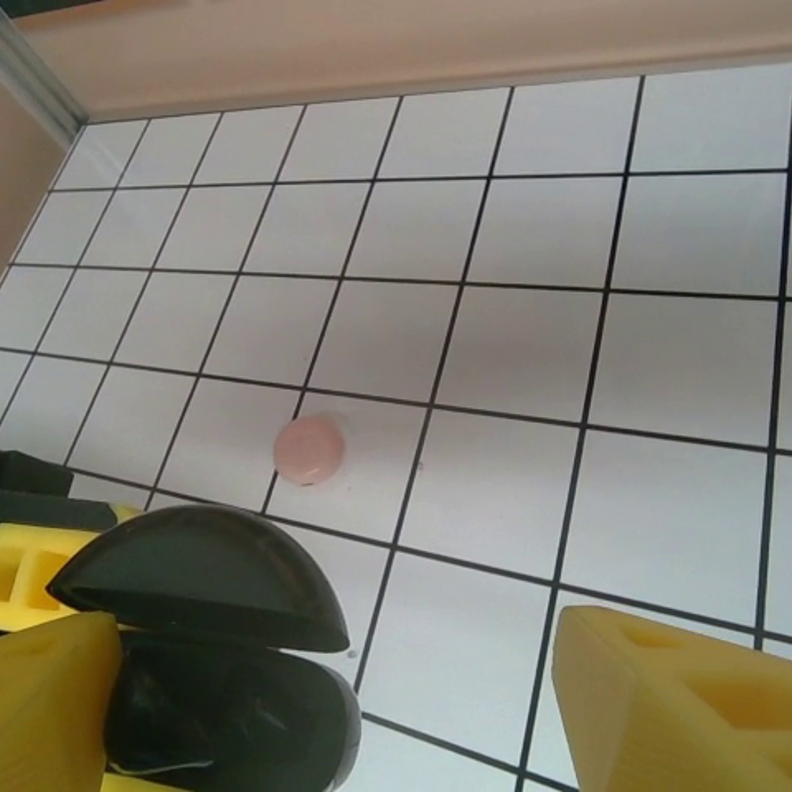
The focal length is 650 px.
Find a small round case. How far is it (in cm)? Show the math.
Position in the image: (307, 447)
Opposite edges: (273, 455), (345, 445)
Size in the image = sqrt((345 - 273)^2 + (455 - 445)^2) = 73 px
True size: about 5.1 cm
Distance = focal length * true size / size in the image = 650 * 5.1 / 73 = 45.4 cm
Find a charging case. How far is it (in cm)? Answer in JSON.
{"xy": [210, 636], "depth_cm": 9.7}
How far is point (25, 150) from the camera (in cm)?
77.7
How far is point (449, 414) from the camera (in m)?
0.442
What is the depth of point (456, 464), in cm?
42.5
